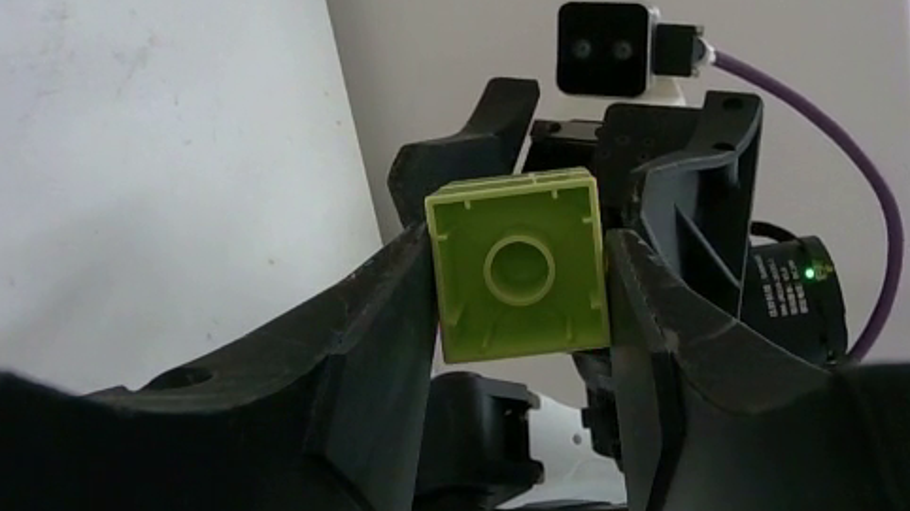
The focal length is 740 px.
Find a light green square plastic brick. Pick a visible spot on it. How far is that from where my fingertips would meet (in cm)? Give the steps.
Where the fingertips would meet: at (534, 242), depth ≈ 14.9 cm
Light green square plastic brick: at (518, 268), depth ≈ 13.8 cm
Ahead = object depth - fingertip depth = 13.8 - 14.9 = -1.1 cm
Right of the fingertips ≈ -0.3 cm
Down from the fingertips ≈ 0.4 cm
Total distance = √(ahead² + right² + down²) = √((-1.1)² + (-0.3)² + 0.4²) = 1.2 cm
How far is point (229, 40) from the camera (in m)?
0.48
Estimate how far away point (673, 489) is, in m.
0.07
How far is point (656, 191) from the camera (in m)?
0.19
